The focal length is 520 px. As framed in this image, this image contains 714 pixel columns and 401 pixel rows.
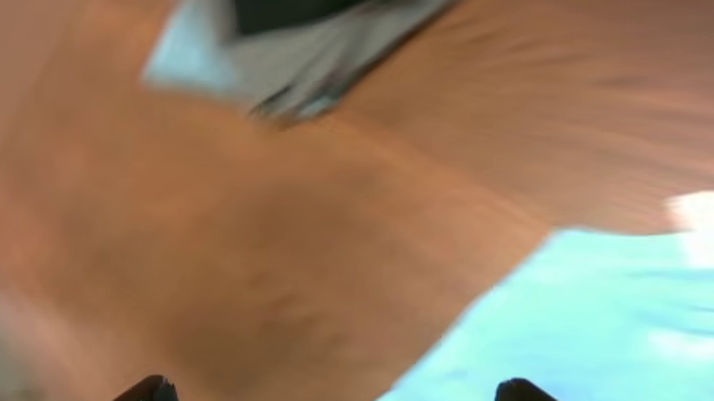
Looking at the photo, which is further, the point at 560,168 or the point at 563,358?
the point at 560,168

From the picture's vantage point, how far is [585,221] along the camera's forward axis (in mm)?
376

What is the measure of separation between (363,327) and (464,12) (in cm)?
28.0

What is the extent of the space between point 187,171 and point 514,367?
1.206 ft

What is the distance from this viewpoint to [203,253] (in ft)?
1.669

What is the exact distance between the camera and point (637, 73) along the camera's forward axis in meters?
0.385

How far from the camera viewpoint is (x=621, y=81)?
15.31 inches

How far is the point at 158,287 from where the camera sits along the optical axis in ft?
1.714

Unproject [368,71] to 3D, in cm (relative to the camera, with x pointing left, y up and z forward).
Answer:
(-1.0, 11.7, 47.8)

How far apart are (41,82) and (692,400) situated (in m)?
0.783

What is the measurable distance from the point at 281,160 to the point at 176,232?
138 millimetres

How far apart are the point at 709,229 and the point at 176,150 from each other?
1.566 feet

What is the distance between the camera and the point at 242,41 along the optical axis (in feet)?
1.455

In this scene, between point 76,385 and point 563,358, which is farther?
point 76,385

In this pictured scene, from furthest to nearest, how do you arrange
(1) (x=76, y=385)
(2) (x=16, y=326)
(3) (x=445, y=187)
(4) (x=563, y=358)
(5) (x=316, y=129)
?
(2) (x=16, y=326)
(1) (x=76, y=385)
(5) (x=316, y=129)
(3) (x=445, y=187)
(4) (x=563, y=358)

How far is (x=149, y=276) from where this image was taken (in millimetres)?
531

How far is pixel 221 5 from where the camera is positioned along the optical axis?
44.3cm

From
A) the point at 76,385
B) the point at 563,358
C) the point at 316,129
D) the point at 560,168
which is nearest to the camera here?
the point at 563,358

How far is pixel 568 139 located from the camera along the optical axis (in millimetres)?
394

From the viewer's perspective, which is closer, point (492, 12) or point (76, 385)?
point (492, 12)

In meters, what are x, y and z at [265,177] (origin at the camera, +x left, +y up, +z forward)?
(0.088, 0.021, 0.499)

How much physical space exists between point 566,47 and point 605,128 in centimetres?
7.2

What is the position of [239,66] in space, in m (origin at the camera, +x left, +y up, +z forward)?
(0.101, 0.114, 0.445)
